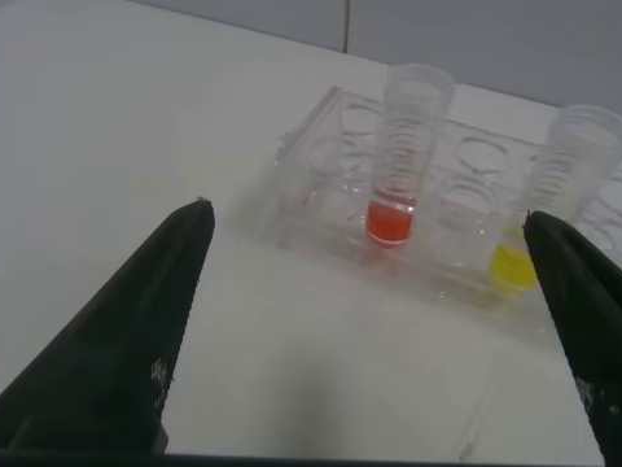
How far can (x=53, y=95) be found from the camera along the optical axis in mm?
398

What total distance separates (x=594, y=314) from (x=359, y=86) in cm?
36.2

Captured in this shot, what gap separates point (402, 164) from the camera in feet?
0.698

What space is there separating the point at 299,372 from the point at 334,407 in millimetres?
26

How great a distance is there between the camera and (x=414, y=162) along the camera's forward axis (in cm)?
21.1

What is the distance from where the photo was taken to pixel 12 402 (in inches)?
2.62

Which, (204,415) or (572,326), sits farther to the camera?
(204,415)

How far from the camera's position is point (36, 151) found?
1.134 feet

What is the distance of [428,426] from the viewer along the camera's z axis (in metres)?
0.202

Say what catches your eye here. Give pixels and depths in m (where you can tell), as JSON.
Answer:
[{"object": "red test tube", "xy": [394, 165], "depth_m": 0.215}, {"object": "clear rack", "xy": [316, 147]}]

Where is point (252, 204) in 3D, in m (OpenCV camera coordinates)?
(-0.042, -0.021, 0.304)

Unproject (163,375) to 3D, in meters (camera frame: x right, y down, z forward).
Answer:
(-0.031, 0.030, 0.089)

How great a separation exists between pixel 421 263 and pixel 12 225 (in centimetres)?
27.4

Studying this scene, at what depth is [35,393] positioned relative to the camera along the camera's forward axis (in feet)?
0.222

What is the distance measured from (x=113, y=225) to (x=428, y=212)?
0.712 ft

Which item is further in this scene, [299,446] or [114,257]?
[114,257]

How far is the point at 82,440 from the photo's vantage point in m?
0.063

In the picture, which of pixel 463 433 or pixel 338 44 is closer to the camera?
pixel 463 433
